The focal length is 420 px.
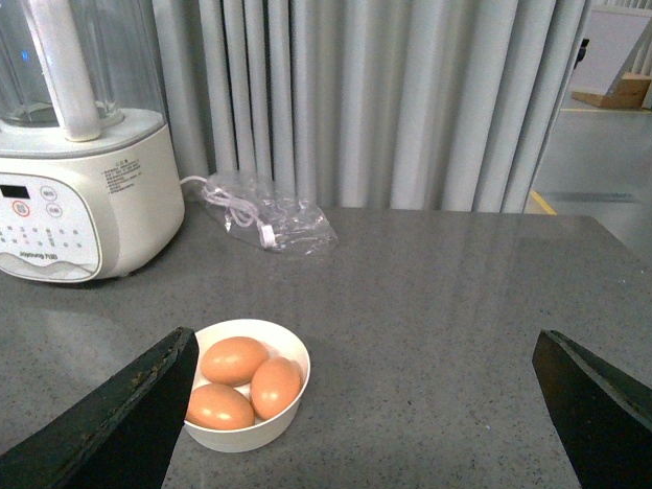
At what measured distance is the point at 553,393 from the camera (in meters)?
0.09

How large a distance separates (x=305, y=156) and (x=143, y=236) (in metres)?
0.30

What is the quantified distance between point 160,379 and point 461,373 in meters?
0.37

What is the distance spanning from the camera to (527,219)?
2.301 ft

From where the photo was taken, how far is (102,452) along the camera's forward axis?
0.07 m

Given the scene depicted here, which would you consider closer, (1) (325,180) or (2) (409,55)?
(2) (409,55)

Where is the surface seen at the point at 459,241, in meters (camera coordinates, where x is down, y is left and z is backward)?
(-0.004, -0.202, -0.632)

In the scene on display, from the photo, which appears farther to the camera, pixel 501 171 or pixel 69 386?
pixel 501 171

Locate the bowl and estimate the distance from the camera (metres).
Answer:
[241,436], 0.298 metres

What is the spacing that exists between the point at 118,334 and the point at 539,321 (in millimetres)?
463

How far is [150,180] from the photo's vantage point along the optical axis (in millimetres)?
500

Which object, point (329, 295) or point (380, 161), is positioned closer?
point (329, 295)

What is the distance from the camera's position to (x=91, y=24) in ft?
1.63

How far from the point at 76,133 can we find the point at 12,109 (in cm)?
13.0

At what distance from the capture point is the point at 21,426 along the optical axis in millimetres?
339

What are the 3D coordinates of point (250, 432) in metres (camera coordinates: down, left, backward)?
(0.135, 0.054, -0.297)

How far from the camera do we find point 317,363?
40.6 centimetres

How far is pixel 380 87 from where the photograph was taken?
2.153ft
